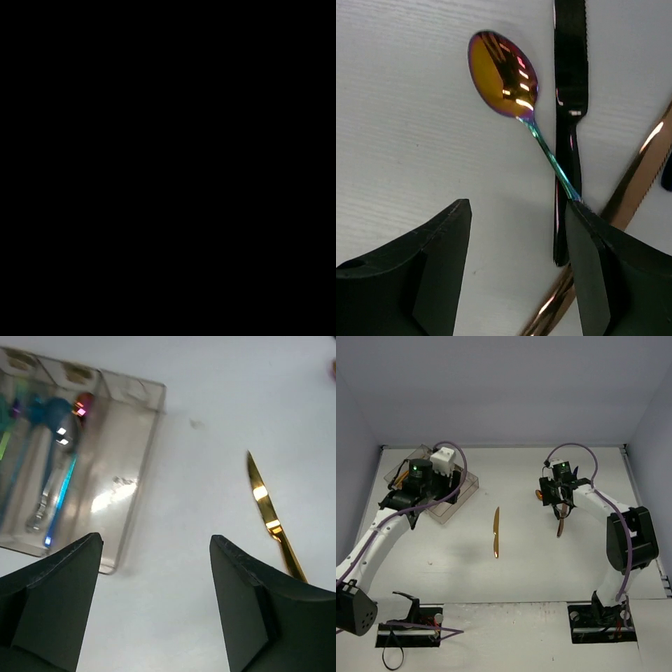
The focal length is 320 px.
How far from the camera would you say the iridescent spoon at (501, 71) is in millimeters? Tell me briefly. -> Seen from the camera, the iridescent spoon at (501, 71) lies at a depth of 173 millimeters.
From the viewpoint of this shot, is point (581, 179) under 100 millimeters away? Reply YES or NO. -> NO
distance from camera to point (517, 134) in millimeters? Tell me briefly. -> Point (517, 134) has a depth from the camera of 197 millimeters.
